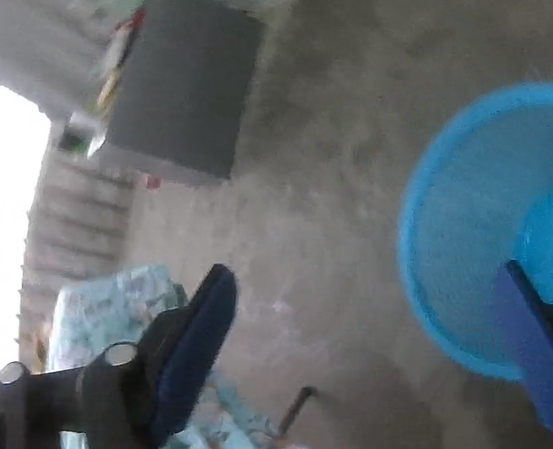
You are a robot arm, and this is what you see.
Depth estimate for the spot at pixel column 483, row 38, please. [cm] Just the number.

57.2

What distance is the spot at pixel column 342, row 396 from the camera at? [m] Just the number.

0.703

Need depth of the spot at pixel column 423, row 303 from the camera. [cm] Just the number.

36.3

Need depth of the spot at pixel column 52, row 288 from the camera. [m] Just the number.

2.184

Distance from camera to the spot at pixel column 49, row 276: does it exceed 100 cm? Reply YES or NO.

YES

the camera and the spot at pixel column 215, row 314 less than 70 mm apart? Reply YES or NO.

NO

